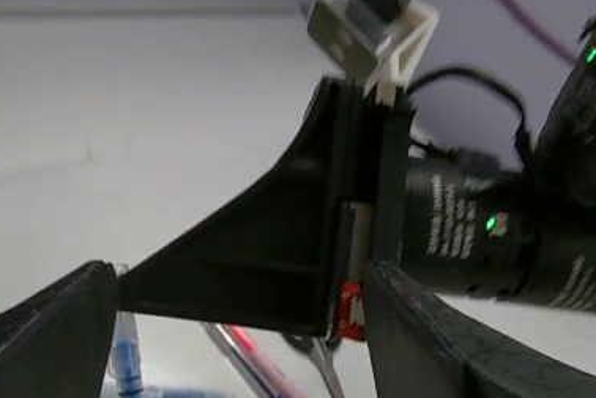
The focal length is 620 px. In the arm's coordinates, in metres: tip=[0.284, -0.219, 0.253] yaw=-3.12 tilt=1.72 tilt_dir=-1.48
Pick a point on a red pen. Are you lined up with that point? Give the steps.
Red pen: pixel (262, 362)
Where the gripper would land if lowered vertically: below the image
Error right in the image ~ 0.112 m
Error up in the image ~ 0.156 m
Image right, in the arm's axes = (cos(yaw), sin(yaw)) = (cos(-3.12), sin(-3.12)) = (-1.000, -0.022)
Image up, in the arm's axes = (-sin(yaw), cos(yaw)) = (0.022, -1.000)
Move = error right * image right + error up * image up = 0.112 * (-1.000, -0.022) + 0.156 * (0.022, -1.000) = (-0.109, -0.158) m
Target = tip + move = (0.284, -0.219) + (-0.109, -0.158) = (0.175, -0.377) m
Distance to move = sqrt((-0.109)**2 + (-0.158)**2) = 0.192 m
Lined up (within 0.02 m)? 0.192 >= 0.02, so no
